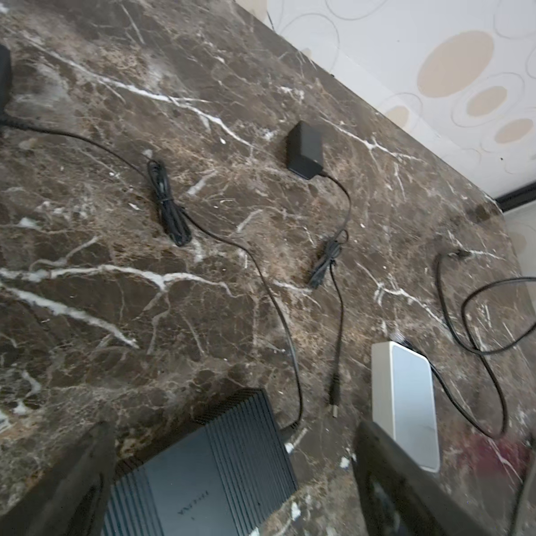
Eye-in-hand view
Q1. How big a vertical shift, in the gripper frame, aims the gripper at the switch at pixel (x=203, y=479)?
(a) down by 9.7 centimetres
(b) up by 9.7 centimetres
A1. a

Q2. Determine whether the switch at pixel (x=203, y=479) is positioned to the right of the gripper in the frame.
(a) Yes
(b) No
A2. b

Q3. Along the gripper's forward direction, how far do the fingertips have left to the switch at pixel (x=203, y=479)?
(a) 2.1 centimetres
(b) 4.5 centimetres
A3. b

